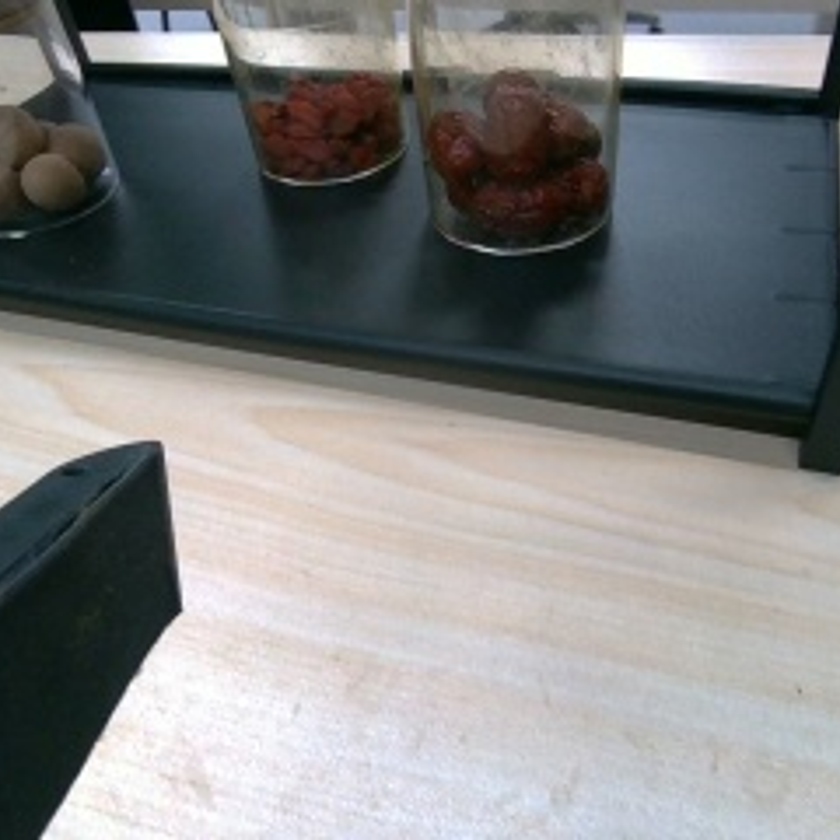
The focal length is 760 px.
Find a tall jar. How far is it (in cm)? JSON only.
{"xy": [516, 61], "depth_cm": 21.3}
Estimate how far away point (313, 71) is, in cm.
27.4
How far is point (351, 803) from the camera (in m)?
0.138
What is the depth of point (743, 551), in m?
0.171
